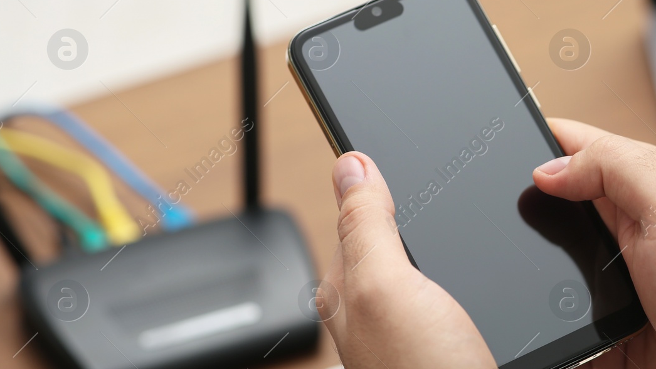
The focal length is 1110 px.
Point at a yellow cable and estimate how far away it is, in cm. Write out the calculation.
Position in the image: (88, 174)
Edges: (6, 128), (141, 233)
Span in the image = √((141 - 6)² + (233 - 128)²) = 171 px
Physical span ≈ 8.1 cm
Depth = focal length · physical span / span in the image = 1110 · 8.1 / 171 = 52.6 cm
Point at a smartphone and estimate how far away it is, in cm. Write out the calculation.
Position in the image: (469, 175)
Edges: (360, 6), (589, 359)
Span in the image = √((589 - 360)² + (359 - 6)²) = 421 px
Physical span ≈ 15.8 cm
Depth = focal length · physical span / span in the image = 1110 · 15.8 / 421 = 41.7 cm
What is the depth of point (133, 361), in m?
0.450
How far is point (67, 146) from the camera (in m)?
0.535
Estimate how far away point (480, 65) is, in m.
0.429
